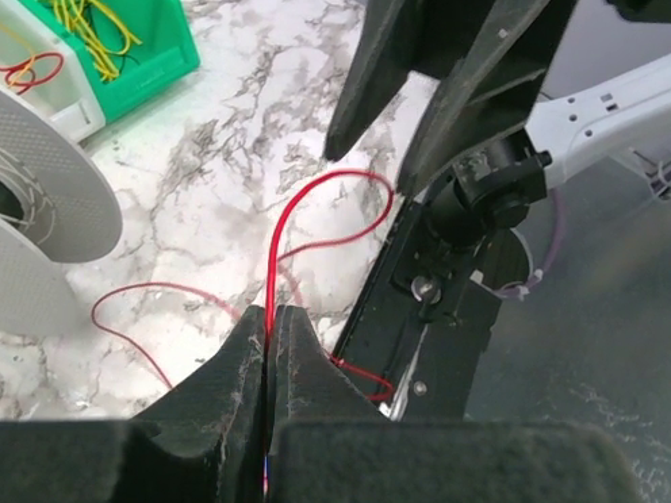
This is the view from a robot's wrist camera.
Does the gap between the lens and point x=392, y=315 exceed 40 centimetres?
yep
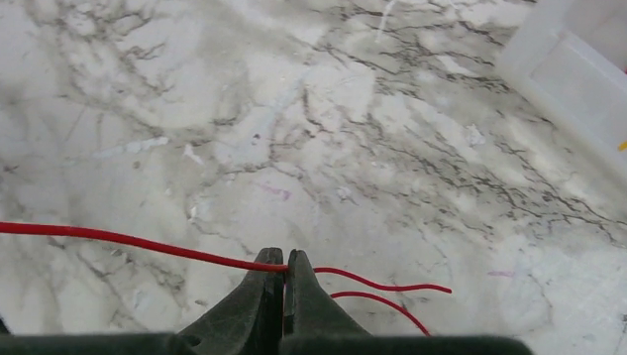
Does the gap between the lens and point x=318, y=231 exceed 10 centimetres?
yep
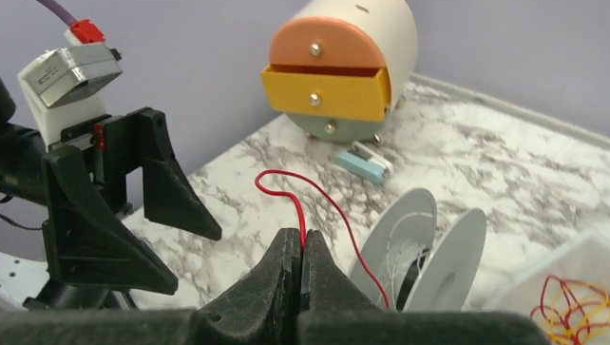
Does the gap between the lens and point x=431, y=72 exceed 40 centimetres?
yep
